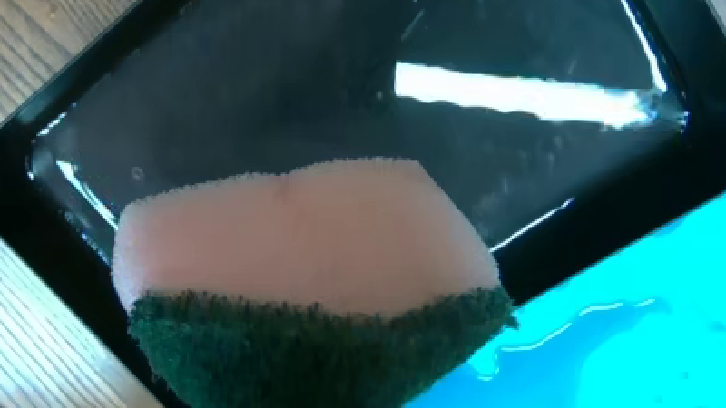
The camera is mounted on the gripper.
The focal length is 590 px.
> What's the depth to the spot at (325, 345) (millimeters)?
Roughly 65 mm.
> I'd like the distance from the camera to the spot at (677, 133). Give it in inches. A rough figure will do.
Roughly 10 in.
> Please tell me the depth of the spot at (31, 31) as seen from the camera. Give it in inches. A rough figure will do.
Roughly 10 in.
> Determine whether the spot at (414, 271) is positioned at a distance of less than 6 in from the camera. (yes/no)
Yes.
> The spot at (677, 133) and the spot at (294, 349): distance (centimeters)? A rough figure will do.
Roughly 25 cm.
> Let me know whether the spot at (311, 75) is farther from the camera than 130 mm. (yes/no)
Yes.
